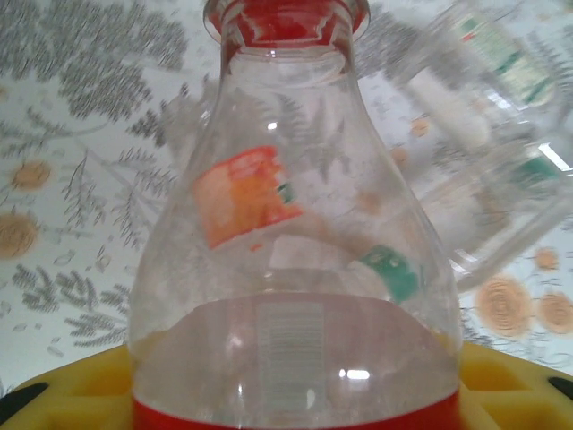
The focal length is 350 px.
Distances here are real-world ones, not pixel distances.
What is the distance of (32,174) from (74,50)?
0.098 meters

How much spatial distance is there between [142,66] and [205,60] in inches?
1.79

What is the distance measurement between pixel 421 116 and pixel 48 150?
269 mm

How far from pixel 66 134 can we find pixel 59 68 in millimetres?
54

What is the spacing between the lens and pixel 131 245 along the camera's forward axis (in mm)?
213

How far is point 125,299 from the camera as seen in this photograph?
0.670 feet

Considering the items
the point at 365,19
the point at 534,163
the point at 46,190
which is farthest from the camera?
the point at 365,19

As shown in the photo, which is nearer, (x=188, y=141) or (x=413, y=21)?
(x=188, y=141)

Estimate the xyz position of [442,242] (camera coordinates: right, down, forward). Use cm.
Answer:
(10.8, 1.9, 24.6)

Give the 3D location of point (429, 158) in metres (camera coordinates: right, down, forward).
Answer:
(0.107, -0.044, 0.266)

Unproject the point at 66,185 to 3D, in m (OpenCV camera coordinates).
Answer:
(-0.140, -0.019, 0.218)

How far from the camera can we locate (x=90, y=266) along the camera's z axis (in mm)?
205

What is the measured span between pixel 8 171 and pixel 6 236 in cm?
4.2

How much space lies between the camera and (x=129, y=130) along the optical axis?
9.28 inches

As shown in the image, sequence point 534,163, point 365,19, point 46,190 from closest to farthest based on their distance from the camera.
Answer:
point 46,190, point 534,163, point 365,19

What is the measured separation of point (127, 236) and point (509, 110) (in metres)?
0.256

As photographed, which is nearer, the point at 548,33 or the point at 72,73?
the point at 72,73

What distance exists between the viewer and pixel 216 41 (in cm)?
26.9

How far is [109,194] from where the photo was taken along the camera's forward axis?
220mm

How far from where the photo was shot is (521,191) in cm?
27.0

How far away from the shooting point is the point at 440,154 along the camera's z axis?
269 mm

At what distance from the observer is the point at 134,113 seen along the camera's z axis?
24.0cm

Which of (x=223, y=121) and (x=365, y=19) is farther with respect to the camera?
(x=365, y=19)
